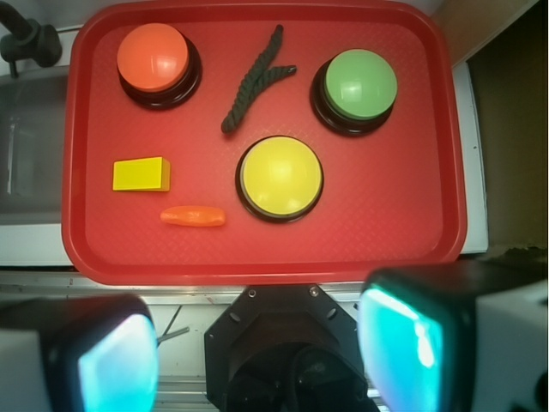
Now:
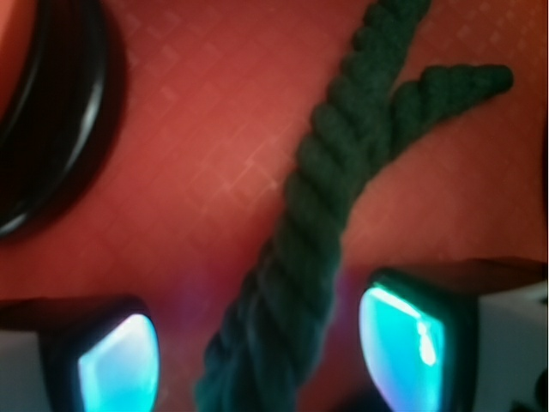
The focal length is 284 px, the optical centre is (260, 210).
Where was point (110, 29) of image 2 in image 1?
[197, 56]
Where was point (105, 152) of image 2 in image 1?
[196, 87]
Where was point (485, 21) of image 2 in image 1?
[297, 53]
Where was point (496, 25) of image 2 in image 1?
[301, 54]
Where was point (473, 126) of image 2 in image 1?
[288, 81]
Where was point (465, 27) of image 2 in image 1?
[290, 56]
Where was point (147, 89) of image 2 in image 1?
[207, 72]
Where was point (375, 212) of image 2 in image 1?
[262, 101]
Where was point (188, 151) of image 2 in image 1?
[217, 87]
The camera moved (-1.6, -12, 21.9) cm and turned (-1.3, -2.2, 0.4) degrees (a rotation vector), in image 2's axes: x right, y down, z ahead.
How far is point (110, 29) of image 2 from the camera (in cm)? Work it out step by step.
Same point in image 1: (197, 56)
Lens distortion: too large to triangulate
Depth by eye ≈ 7.2 cm
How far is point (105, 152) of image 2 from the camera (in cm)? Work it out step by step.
Same point in image 1: (196, 87)
Lens distortion: small
Without the rotation = (196, 87) rotated by (1.3, 2.2, -0.4) degrees = (206, 81)
Shift in x = 206 − 105 = 101 px
Pixels from centre = 206 − 260 = -54 px
Depth = (focal length × move right − pixels from centre × move ahead) ÷ shift = (284 × (-1.6) − (-54) × 21.9) ÷ 101 = (-454.4 − (-1182.6)) ÷ 101 = 728.2 ÷ 101 = 7.2 cm
